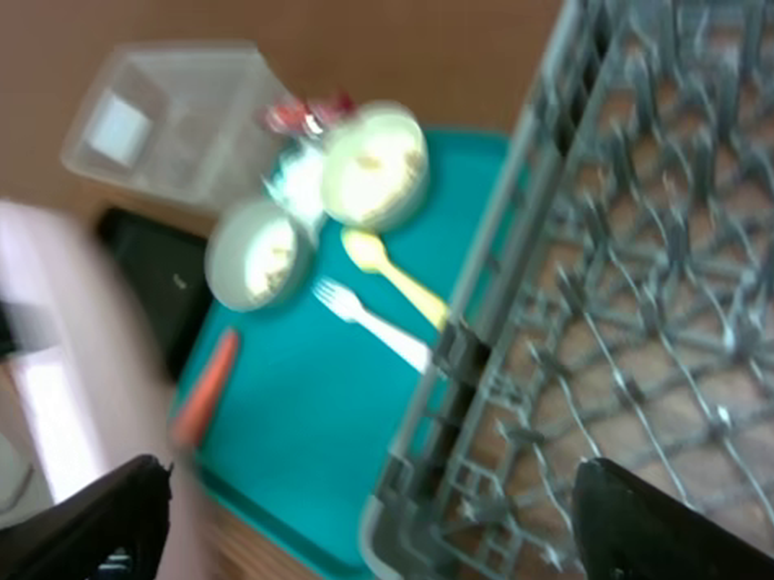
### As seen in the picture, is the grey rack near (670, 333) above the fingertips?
Yes.

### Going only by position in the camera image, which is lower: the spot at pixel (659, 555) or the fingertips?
In the camera image, the spot at pixel (659, 555) appears lower than the fingertips.

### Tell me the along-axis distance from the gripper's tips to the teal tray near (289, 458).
It's 316 millimetres.

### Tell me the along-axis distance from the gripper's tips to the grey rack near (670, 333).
It's 245 millimetres.

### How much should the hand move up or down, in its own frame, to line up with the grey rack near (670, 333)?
It's 104 millimetres down in the gripper's frame.

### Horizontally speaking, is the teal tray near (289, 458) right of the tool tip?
No

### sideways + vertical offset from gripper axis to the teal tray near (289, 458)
Move 79 millimetres left and 280 millimetres down.

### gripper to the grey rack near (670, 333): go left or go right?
Right, judging by the image.

